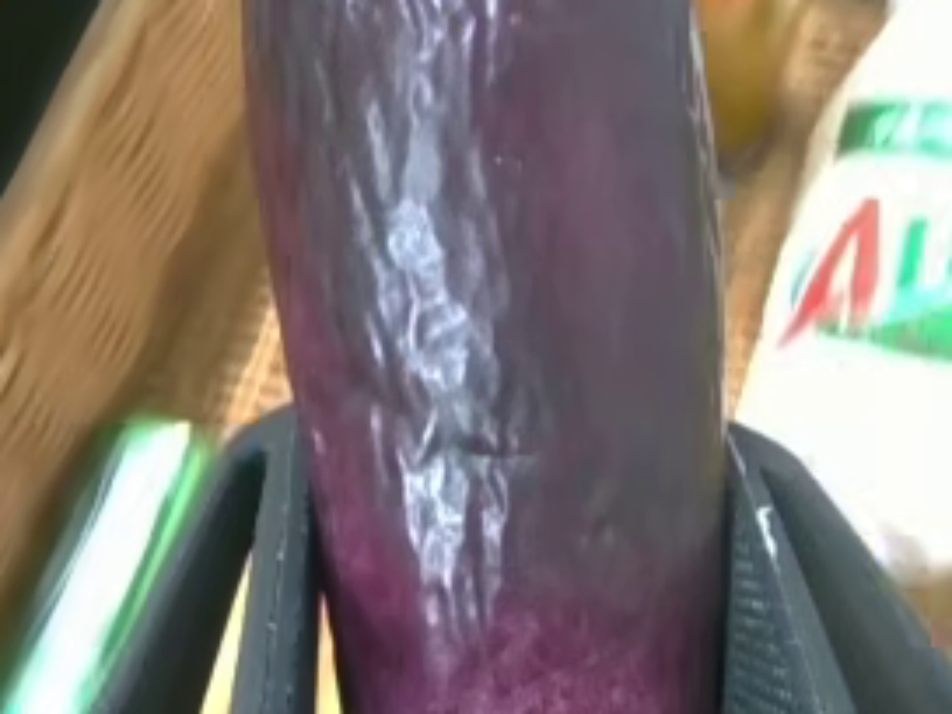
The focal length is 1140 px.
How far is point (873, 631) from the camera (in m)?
0.089
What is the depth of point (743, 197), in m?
0.277
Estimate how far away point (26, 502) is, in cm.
22.6
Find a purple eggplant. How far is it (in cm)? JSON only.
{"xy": [481, 390], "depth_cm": 8.5}
